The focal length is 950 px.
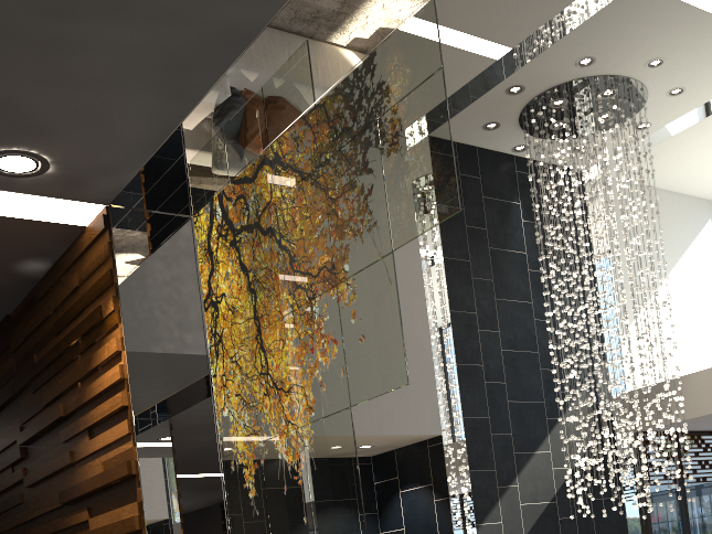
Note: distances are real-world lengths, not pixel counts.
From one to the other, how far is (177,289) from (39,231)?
0.54 m

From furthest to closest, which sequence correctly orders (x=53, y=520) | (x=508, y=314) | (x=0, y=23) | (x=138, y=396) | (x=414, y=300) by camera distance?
(x=508, y=314) → (x=414, y=300) → (x=53, y=520) → (x=138, y=396) → (x=0, y=23)

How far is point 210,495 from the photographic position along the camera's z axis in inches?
131

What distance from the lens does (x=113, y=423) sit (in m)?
3.40

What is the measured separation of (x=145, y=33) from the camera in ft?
8.52

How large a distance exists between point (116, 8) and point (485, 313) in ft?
26.8

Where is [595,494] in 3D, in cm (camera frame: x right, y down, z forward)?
(272, 249, 1050)

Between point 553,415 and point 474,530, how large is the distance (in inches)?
71.3

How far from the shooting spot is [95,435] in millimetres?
3551

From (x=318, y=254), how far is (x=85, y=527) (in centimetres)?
173

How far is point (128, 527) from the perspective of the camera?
3.19m

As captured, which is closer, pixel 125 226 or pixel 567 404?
pixel 125 226

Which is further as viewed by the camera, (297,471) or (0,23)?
(297,471)

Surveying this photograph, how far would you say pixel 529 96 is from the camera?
33.2 feet

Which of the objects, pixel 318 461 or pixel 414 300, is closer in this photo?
pixel 318 461

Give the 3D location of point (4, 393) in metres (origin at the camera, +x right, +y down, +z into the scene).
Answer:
(-1.61, 0.57, 4.48)

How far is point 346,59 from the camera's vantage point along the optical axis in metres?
2.79

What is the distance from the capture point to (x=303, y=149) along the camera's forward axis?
16.0 ft

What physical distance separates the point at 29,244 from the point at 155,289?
58 centimetres

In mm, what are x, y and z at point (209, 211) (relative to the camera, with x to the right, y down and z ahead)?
(-817, -285, 5720)

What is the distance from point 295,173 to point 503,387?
230 inches

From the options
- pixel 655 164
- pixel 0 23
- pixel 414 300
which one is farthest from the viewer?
pixel 655 164

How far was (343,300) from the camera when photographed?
4.50m
